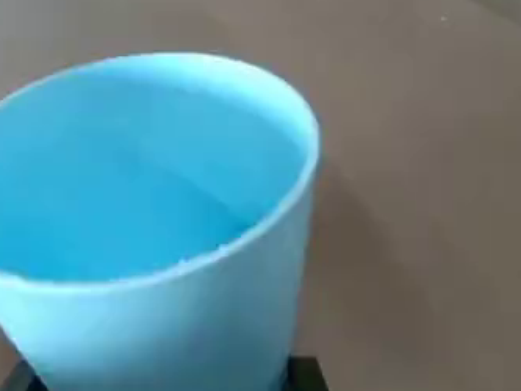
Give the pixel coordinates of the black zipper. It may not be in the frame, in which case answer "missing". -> missing
